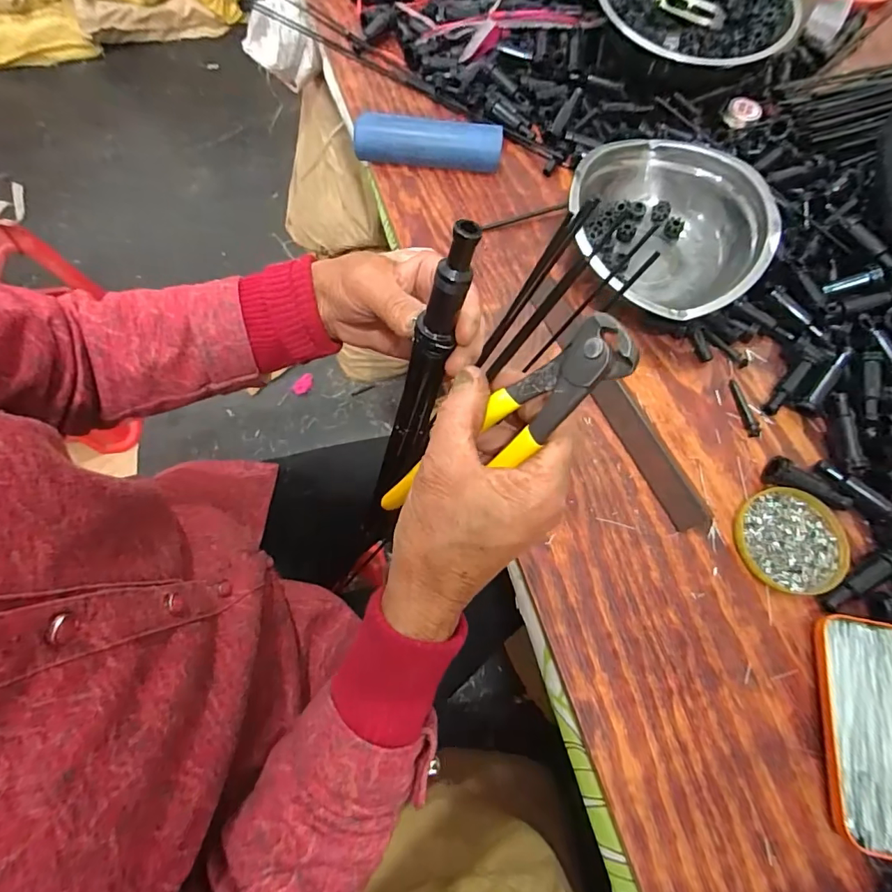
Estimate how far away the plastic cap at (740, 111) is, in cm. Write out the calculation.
Edges: (723, 113), (762, 113)
Physical size ≈ 4.6 cm
Apparent size = 762 - 723 = 39 px
Focal length ≈ 470 px
Distance from the camera = focal length · physical size / apparent size = 470 · 4.6 / 39 = 55.4 cm
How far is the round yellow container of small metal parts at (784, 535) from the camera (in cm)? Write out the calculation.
Edges: (734, 541), (849, 542)
Physical size ≈ 9.4 cm
Apparent size = √((849 - 734)² + (542 - 541)²) = 115 px
Distance from the camera = focal length · physical size / apparent size = 470 · 9.4 / 115 = 38.4 cm
